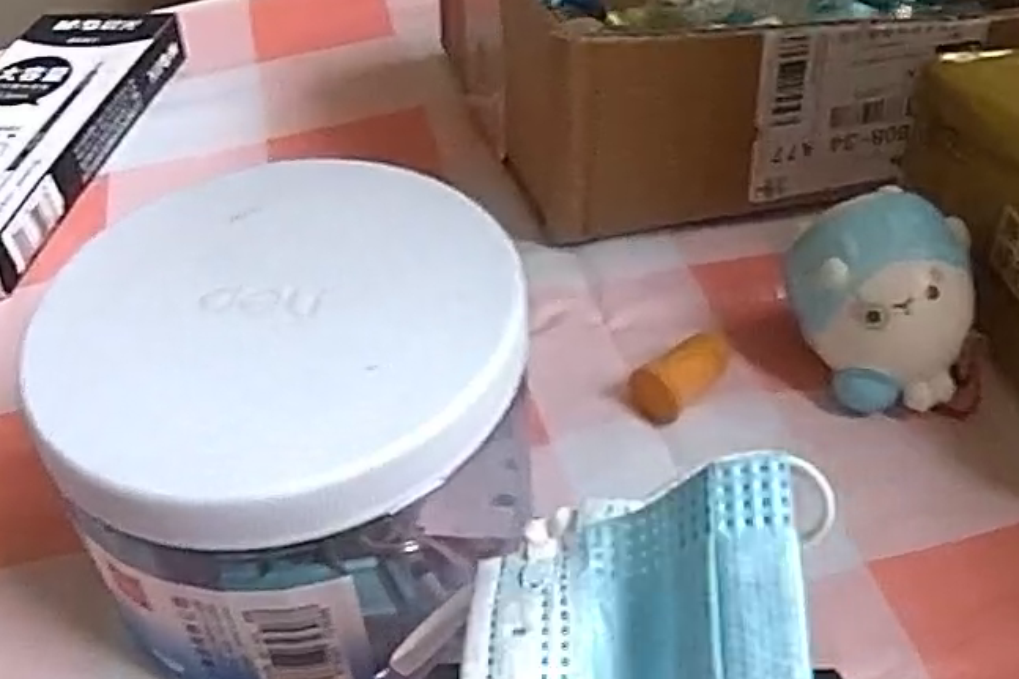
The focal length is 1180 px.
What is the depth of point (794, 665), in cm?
13.4
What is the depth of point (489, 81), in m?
0.358
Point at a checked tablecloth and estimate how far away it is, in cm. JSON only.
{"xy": [967, 604], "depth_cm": 25.1}
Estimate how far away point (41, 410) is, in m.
0.189
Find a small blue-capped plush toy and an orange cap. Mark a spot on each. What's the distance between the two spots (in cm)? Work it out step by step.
Small blue-capped plush toy: pixel (890, 317), depth ≈ 27.3 cm
Orange cap: pixel (681, 377), depth ≈ 28.3 cm
Offset across the image ≈ 5.1 cm
Depth offset = 28.3 - 27.3 = 1.0 cm
Distance = √(offset across the image² + depth offset²) = √(5.1² + 1.0²) = 5.2 cm
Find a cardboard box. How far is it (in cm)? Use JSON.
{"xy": [813, 96], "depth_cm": 32.4}
